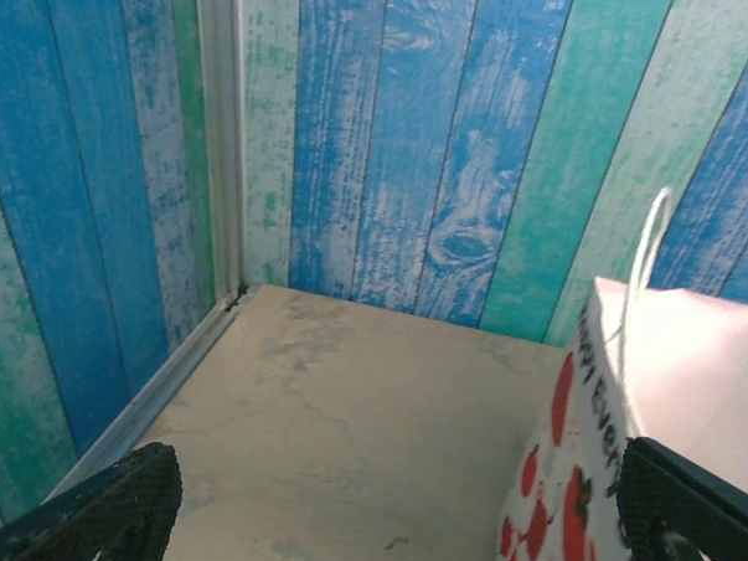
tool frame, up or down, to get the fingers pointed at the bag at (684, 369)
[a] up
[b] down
b
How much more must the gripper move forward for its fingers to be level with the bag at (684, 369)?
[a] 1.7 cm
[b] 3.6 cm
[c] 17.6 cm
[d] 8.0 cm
c
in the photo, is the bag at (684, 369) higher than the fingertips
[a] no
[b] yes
b
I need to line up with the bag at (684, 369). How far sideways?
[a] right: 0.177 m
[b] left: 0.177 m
a
